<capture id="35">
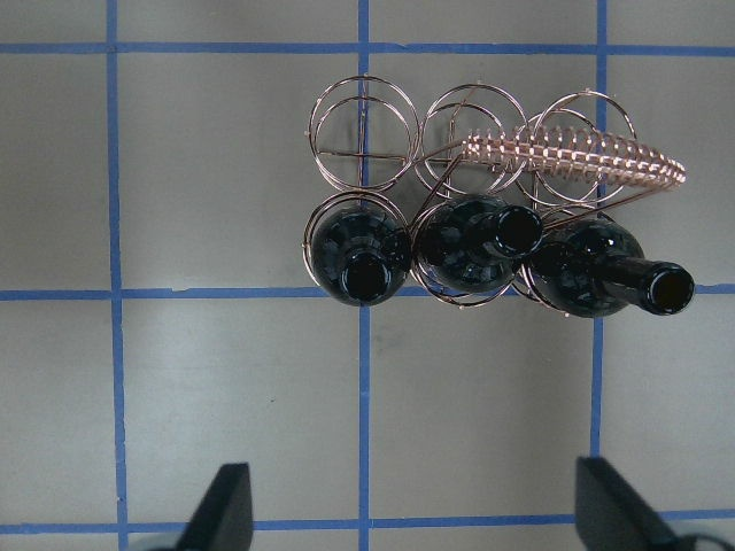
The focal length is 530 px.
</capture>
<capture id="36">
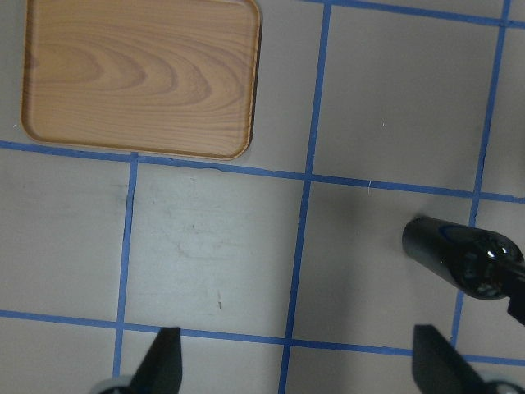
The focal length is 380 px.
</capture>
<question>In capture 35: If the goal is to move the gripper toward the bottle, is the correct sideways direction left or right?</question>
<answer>Right</answer>
